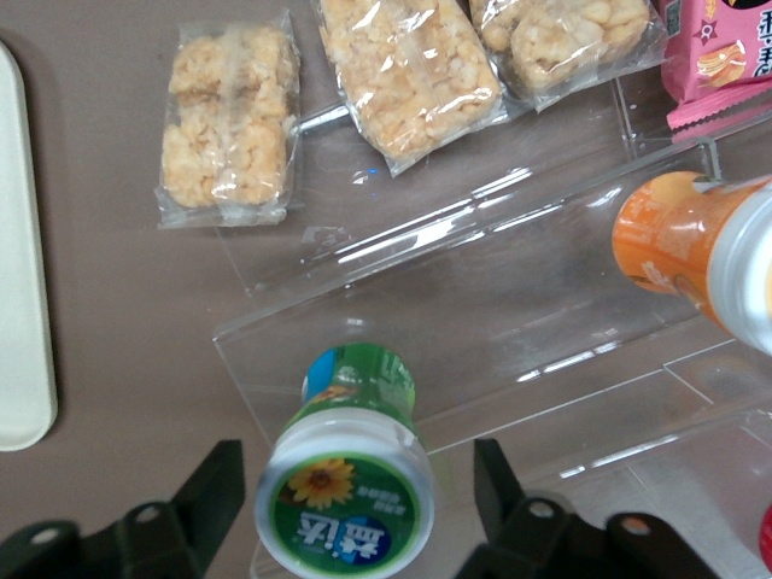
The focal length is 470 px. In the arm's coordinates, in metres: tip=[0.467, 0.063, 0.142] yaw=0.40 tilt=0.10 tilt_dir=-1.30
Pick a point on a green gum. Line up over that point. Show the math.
Green gum: pixel (348, 483)
Going straight down, the gripper lands at: (362, 449)
Offset right in the image ≈ -0.003 m
Offset up in the image ≈ 0.001 m
Image right, in the arm's axes = (cos(yaw), sin(yaw)) = (cos(0.40), sin(0.40)) = (0.921, 0.389)
Image up, in the arm's axes = (-sin(yaw), cos(yaw)) = (-0.389, 0.921)
Move = offset right * image right + offset up * image up = -0.003 * (0.921, 0.389) + 0.001 * (-0.389, 0.921) = (-0.003, 0.000) m
Goal = tip + move = (0.467, 0.063) + (-0.003, 0.000) = (0.464, 0.063) m
Length of the move = sqrt((-0.003)^2 + 0.000^2) = 0.003 m
Lined up to begin with (within 0.02 m)? 0.003 < 0.02, so yes
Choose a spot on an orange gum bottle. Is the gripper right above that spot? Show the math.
Orange gum bottle: pixel (700, 241)
Going straight down, the gripper lands at: (362, 449)
Offset right in the image ≈ 0.106 m
Offset up in the image ≈ 0.067 m
Image right, in the arm's axes = (cos(yaw), sin(yaw)) = (cos(0.40), sin(0.40)) = (0.921, 0.389)
Image up, in the arm's axes = (-sin(yaw), cos(yaw)) = (-0.389, 0.921)
Move = offset right * image right + offset up * image up = 0.106 * (0.921, 0.389) + 0.067 * (-0.389, 0.921) = (0.072, 0.103) m
Goal = tip + move = (0.467, 0.063) + (0.072, 0.103) = (0.539, 0.166) m
Length of the move = sqrt(0.072^2 + 0.103^2) = 0.126 m
Lined up (within 0.02 m)? 0.126 >= 0.02, so no
